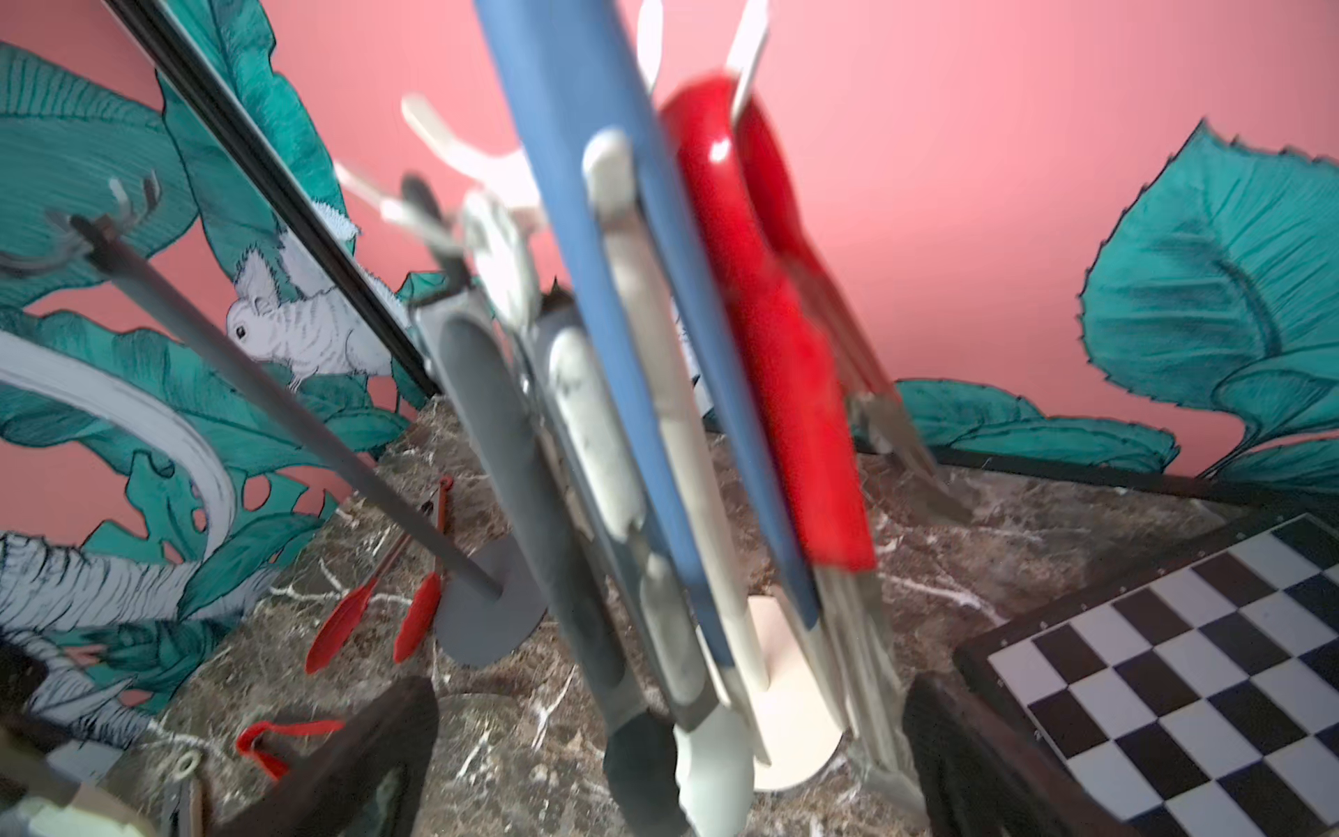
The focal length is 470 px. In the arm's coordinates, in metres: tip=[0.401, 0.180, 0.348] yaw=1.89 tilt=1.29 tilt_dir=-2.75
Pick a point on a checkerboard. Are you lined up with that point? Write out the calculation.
Checkerboard: at (1169, 678)
Spot straight below the gripper: (744, 823)
Gap right in the picture ≈ 0.270 m
Gap up in the picture ≈ 0.088 m
Picture right, in the arm's axes = (cos(yaw), sin(yaw)) = (cos(1.89), sin(1.89)) = (-0.314, 0.949)
Picture up, in the arm's axes = (-sin(yaw), cos(yaw)) = (-0.949, -0.314)
Move = gap right × picture right + gap up × picture up = 0.270 × (-0.314, 0.949) + 0.088 × (-0.949, -0.314) = (-0.168, 0.229) m
Target = tip + move = (0.401, 0.180) + (-0.168, 0.229) = (0.233, 0.409) m
Length of the move = √((-0.168)² + 0.229²) = 0.284 m
Lined up (within 0.02 m)? 0.284 ≥ 0.02, so no
